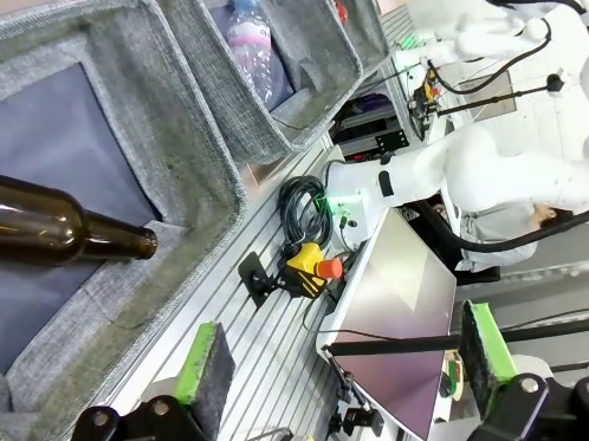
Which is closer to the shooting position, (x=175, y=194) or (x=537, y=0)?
(x=175, y=194)

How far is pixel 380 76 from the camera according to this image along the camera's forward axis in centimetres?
185.2

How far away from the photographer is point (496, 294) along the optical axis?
122.07 inches

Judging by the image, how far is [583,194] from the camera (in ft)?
2.28

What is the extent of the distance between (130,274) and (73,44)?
0.21 meters

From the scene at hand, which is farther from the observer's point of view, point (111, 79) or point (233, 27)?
point (233, 27)

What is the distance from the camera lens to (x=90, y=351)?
0.29m

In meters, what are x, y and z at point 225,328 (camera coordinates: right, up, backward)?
(-0.109, -0.166, -0.646)

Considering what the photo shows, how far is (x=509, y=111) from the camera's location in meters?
2.73

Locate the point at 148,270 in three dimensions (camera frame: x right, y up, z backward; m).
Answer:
(-0.130, -0.044, -0.364)

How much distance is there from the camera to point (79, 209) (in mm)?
273

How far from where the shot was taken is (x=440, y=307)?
1.19 metres

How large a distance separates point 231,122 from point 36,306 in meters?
0.25

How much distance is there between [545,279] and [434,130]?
70.08 inches

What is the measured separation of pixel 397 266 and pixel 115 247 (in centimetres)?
90.3

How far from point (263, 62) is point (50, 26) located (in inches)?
14.17

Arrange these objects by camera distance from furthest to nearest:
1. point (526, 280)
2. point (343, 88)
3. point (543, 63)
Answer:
point (526, 280), point (543, 63), point (343, 88)

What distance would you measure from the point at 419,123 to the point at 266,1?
1583 mm

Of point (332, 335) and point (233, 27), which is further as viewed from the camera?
point (332, 335)

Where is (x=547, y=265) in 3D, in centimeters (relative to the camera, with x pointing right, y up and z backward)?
(205.7, -38.1, -307.5)

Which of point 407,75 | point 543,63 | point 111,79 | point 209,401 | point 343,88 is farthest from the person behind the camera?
point 543,63

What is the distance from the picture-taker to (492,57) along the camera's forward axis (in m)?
1.66

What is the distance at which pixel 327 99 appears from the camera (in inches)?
23.26
